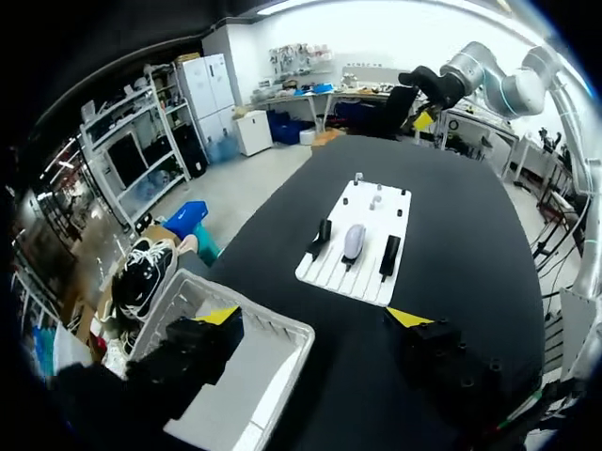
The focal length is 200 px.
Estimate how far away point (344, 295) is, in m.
0.292
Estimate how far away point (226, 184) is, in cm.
223.0
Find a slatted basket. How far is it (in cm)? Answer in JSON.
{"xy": [283, 331], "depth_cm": 22.2}
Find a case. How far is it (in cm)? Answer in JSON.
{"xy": [355, 241], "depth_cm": 28.8}
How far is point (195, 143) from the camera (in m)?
2.456
